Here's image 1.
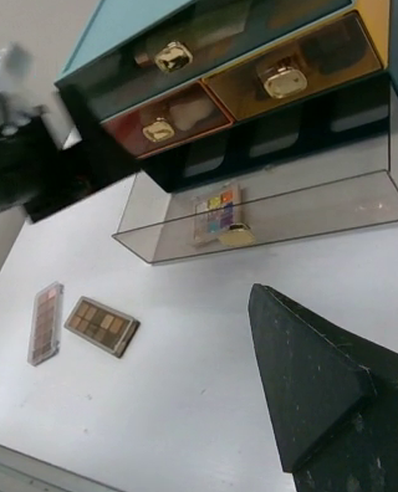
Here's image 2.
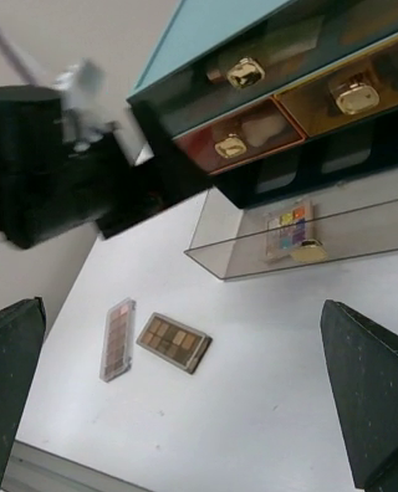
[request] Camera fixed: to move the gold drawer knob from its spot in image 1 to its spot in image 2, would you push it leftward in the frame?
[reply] no
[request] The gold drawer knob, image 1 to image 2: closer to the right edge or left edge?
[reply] right edge
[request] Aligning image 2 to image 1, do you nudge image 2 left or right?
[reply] left
